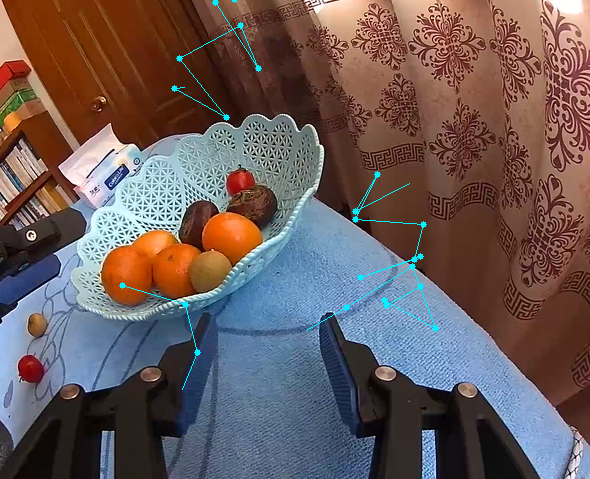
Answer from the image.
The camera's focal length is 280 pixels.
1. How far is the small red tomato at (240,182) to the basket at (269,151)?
Approximately 1.6 inches
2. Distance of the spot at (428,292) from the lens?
Approximately 5.5 inches
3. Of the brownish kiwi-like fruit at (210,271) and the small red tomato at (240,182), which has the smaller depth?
The brownish kiwi-like fruit
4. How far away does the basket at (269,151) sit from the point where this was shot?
Approximately 9.7 inches
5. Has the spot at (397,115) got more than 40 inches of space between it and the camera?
No
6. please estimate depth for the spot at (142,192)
Approximately 10.1 inches
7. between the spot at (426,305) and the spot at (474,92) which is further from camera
The spot at (474,92)
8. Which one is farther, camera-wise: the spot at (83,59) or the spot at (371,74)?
The spot at (83,59)
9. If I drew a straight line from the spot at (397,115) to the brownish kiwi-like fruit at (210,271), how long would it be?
Approximately 22.3 inches
